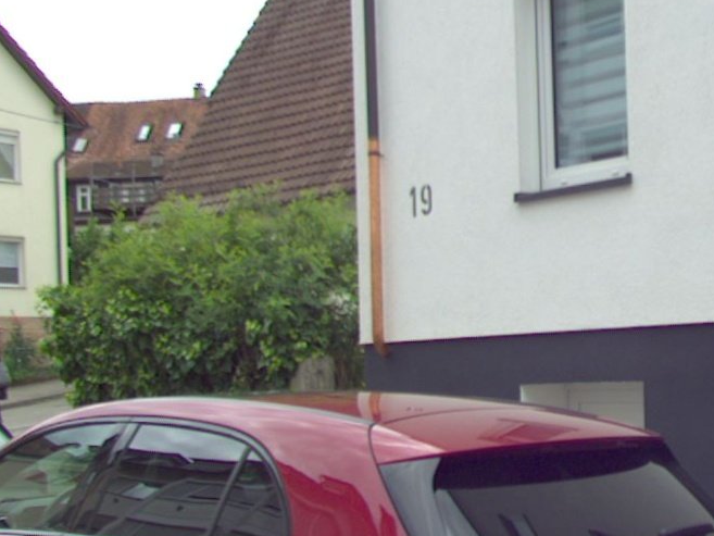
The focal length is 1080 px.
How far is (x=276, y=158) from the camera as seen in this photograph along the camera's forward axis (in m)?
23.5

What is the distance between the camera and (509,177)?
6682 millimetres

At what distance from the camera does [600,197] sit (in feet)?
20.1

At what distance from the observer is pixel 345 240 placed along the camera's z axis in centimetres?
959

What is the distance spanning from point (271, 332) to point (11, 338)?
88.4 ft

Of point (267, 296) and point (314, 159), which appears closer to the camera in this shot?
point (267, 296)

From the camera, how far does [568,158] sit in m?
6.71

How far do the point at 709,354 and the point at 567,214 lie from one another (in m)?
1.24

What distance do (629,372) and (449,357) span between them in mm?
1470

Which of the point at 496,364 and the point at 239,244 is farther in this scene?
the point at 239,244

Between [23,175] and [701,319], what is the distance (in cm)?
3160

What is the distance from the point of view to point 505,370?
21.7ft

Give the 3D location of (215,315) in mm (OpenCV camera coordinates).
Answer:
(-1136, 400, 9415)

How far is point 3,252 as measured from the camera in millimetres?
34503

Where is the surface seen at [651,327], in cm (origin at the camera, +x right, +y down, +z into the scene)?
(161, 31, 578)

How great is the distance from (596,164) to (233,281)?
384 centimetres

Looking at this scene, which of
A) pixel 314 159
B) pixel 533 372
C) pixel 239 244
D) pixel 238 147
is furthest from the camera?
pixel 238 147

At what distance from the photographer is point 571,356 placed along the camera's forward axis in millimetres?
6239

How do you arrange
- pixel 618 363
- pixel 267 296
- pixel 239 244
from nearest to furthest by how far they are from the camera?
pixel 618 363, pixel 267 296, pixel 239 244

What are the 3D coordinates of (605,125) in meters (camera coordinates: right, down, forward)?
(1.56, -0.87, 6.71)

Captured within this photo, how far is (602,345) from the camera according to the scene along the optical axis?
608 centimetres

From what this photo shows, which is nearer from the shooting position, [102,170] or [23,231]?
[23,231]

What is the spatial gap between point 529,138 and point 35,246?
29919 millimetres
